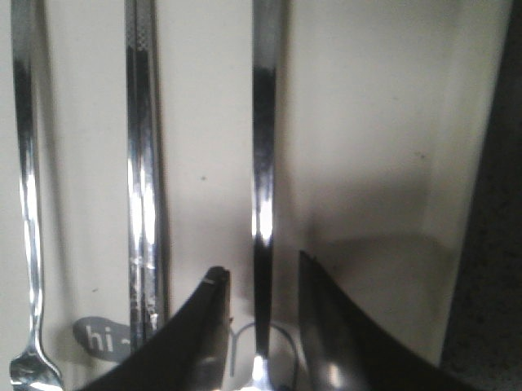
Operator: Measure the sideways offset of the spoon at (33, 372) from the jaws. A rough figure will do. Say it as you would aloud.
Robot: nine centimetres left
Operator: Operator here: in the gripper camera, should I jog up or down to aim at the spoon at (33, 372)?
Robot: down
